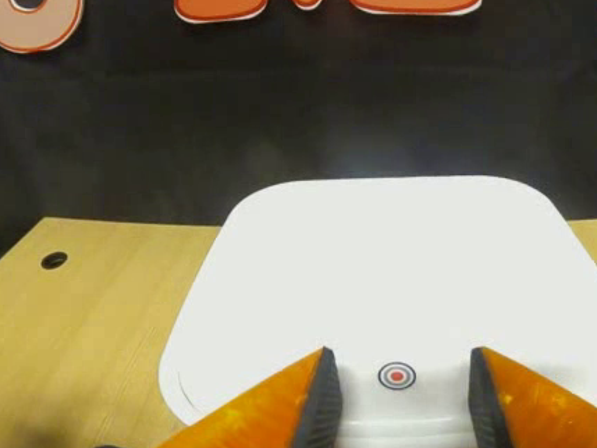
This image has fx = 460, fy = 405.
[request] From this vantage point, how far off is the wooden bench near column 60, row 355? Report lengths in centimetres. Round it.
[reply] Approx. 53 centimetres.
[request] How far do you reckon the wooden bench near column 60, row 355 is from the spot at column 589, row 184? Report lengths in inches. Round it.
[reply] Approx. 32 inches.
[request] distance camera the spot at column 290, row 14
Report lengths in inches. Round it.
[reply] Approx. 18 inches.
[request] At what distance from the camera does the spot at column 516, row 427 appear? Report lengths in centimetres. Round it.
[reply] Approx. 9 centimetres.
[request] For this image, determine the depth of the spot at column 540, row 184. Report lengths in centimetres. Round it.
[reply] Approx. 58 centimetres.
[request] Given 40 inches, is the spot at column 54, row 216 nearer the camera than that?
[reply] Yes.
